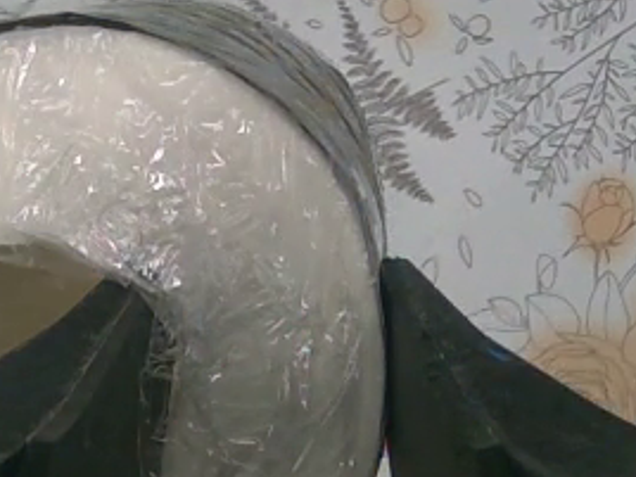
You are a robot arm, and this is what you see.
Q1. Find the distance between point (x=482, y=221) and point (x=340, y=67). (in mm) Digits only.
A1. 59

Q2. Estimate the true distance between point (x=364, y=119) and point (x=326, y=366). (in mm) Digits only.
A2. 138

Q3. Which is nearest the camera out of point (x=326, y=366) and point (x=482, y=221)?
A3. point (x=326, y=366)

